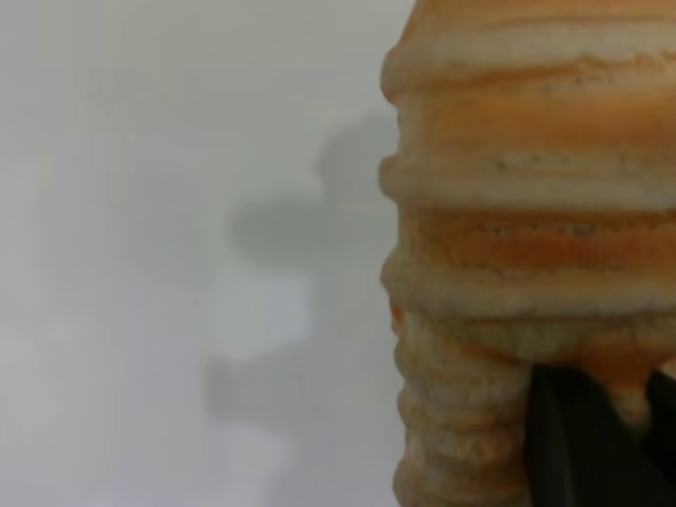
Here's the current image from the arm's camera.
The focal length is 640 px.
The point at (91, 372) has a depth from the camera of 29.0 centimeters.
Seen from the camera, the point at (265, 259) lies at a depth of 29.3 centimeters.
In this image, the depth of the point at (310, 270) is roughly 29.3 centimeters.
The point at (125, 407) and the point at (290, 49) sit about 17.7 centimeters from each other.
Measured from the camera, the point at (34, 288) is 29.1 centimeters away.
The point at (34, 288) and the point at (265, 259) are 10.3 centimeters apart.
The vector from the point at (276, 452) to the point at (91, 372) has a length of 9.0 centimeters.
